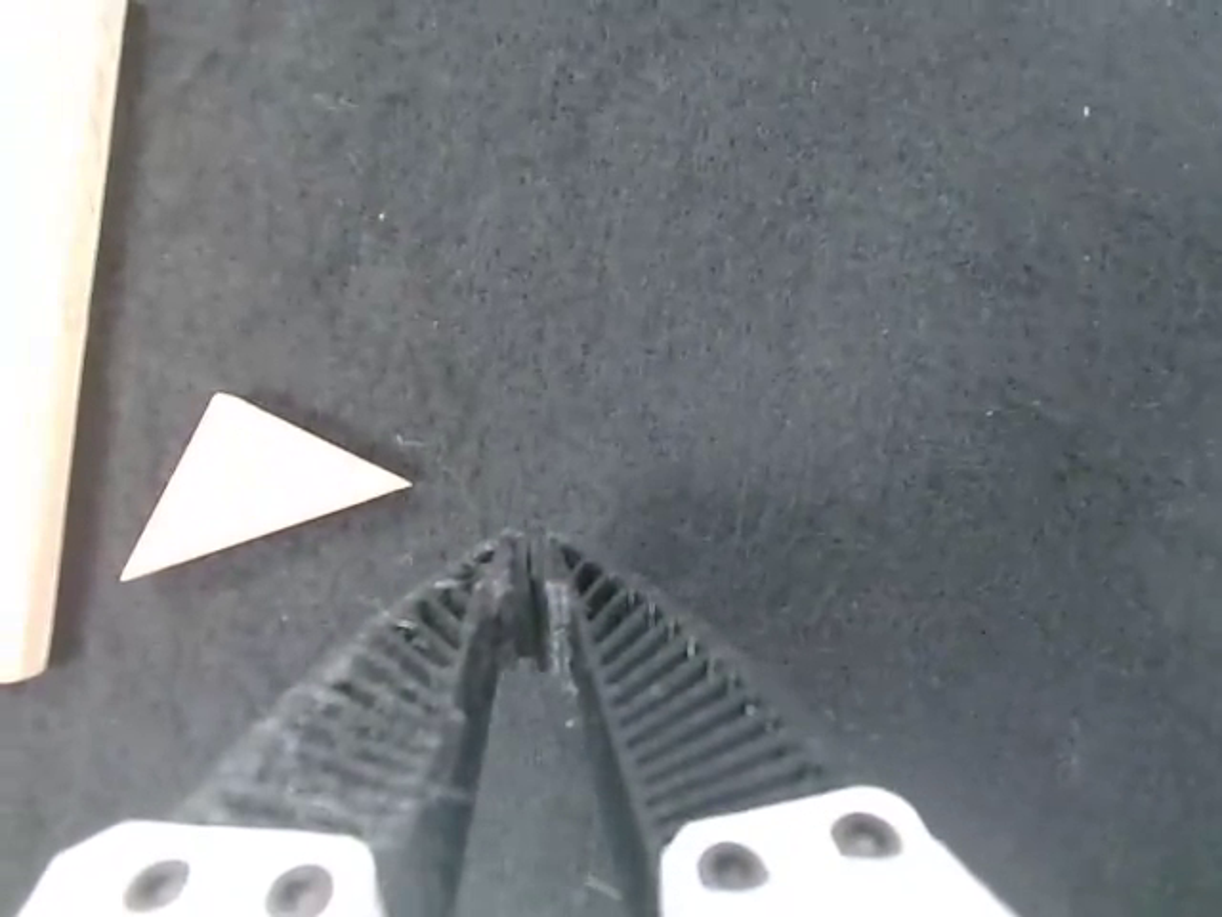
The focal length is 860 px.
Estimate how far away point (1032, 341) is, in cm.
16.9
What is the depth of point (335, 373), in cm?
15.8
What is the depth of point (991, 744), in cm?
16.5
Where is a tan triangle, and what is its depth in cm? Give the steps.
Location: (251, 488)
Edges: (220, 394), (266, 534)
Size in pixels = sqrt((266 - 220)^2 + (534 - 394)^2) = 147 px
True size ≈ 2.5 cm
Distance from the camera = focal length * true size / size in pixels = 860 * 2.5 / 147 = 14.6 cm
